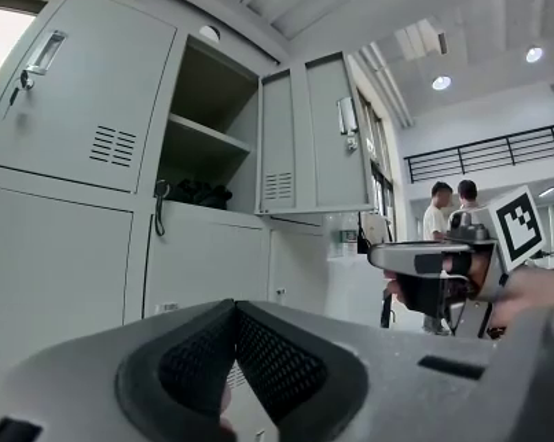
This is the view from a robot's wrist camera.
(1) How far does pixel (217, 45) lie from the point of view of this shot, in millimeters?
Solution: 424
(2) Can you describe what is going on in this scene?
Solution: A gripper is in front of a bank of grey metal lockers in a bright, high-ceilinged room. On the right, a hand is near another handheld device with a black and white square marker on it. Two people with dark hair stand in the background, below a black railing.
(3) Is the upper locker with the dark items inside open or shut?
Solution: It is open.
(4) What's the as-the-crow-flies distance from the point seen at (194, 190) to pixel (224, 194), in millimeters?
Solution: 75
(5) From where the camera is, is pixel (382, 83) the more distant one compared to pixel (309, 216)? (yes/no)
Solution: yes
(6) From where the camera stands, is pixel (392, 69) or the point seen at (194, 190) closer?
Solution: point seen at (194, 190)
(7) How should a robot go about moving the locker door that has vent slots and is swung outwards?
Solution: Take hold of its handle or free edge and swing it gently around its hinges, keeping clear of the device and hand nearby.
